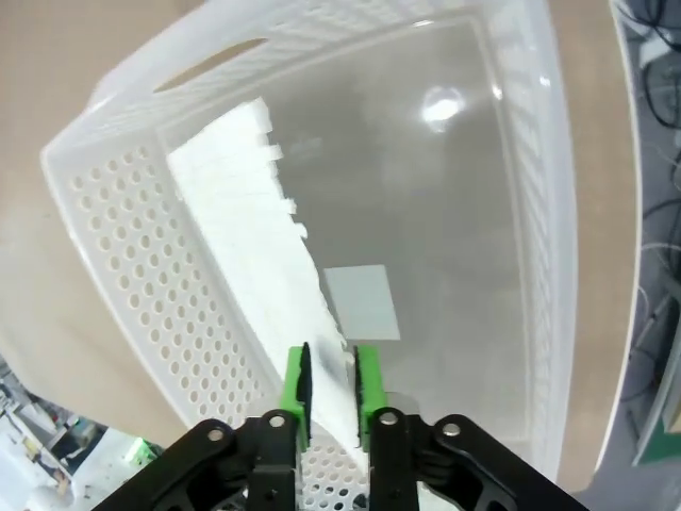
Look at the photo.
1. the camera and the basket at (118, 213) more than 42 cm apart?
No
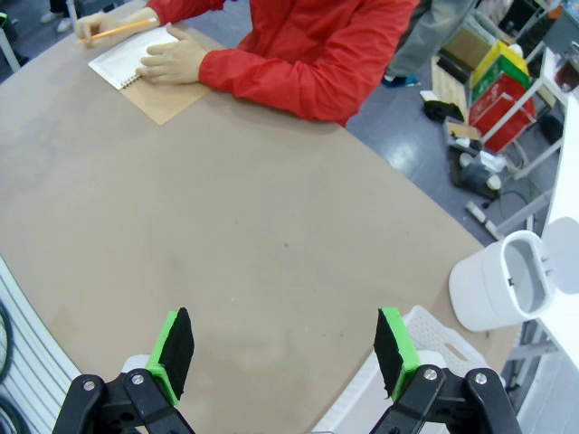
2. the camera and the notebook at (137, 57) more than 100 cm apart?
No
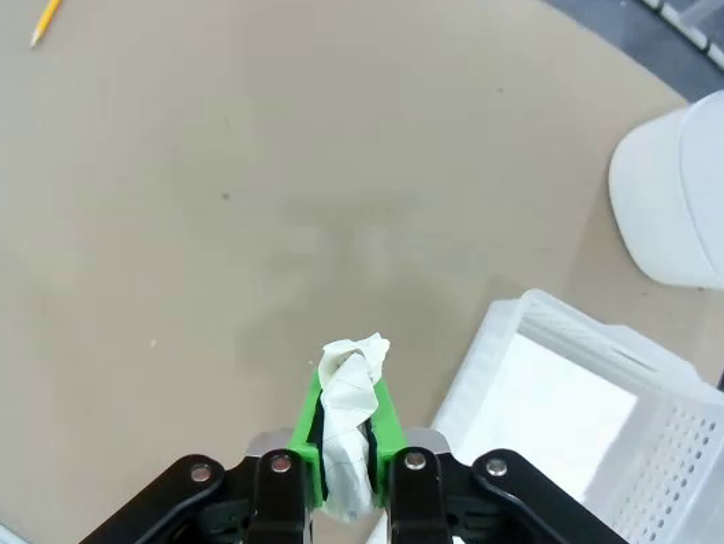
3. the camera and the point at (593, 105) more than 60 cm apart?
No
